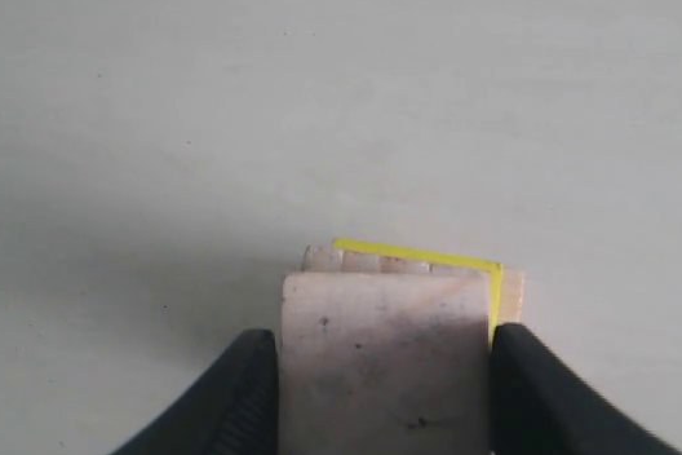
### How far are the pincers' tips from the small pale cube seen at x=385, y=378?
0.4 cm

